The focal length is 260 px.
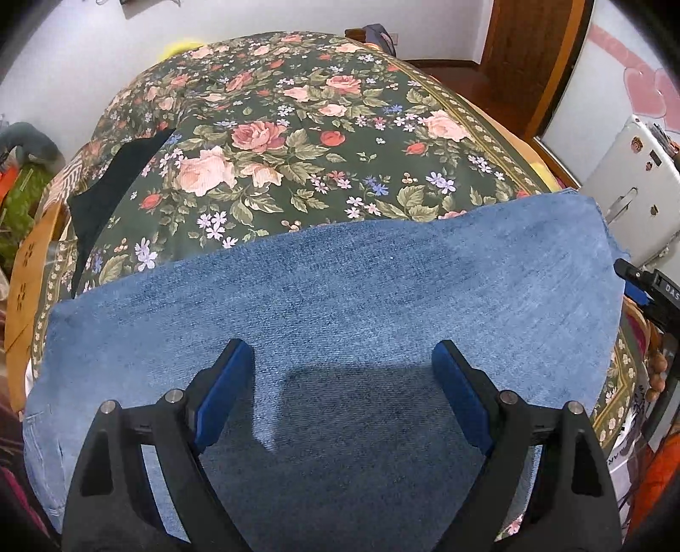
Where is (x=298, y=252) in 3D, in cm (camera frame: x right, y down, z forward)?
(-2.1, -1.1, 12.8)

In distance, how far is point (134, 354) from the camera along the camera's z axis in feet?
0.331

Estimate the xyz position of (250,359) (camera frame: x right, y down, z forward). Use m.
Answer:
(-0.038, 0.036, 0.102)

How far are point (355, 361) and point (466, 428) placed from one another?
5.4 cm

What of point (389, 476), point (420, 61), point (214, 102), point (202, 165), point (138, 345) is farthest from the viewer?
point (420, 61)

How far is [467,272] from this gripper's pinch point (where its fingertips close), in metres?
0.080

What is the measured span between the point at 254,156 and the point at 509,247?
218 mm

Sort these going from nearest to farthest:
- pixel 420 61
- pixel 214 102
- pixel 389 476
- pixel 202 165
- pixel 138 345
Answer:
pixel 389 476 → pixel 138 345 → pixel 202 165 → pixel 214 102 → pixel 420 61

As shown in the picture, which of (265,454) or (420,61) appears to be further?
(420,61)

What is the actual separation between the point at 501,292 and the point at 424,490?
11.1 centimetres

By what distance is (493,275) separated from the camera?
0.443 feet

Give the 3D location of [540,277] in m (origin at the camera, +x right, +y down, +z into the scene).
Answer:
(0.129, 0.002, 0.134)

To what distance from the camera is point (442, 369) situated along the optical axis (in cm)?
9.5

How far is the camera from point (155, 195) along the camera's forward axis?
17.5 cm

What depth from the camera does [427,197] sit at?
0.215 meters

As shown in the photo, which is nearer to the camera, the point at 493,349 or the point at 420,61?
the point at 493,349

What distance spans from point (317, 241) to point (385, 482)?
11.6 cm

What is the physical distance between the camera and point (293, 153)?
9.11 inches

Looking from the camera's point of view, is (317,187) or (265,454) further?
(317,187)

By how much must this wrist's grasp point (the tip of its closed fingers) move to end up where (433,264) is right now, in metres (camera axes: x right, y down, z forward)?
(0.049, -0.040, 0.003)

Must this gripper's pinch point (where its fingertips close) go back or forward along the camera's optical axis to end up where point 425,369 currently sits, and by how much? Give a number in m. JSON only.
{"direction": "back", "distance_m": 0.025}

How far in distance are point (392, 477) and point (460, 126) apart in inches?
12.88

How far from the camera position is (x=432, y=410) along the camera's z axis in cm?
9.5

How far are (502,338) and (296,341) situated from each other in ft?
0.340

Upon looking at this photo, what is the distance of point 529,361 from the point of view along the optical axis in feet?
0.347

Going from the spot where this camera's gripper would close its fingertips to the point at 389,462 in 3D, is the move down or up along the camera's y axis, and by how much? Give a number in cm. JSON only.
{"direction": "down", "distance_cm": 4.0}

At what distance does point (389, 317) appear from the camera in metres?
0.117
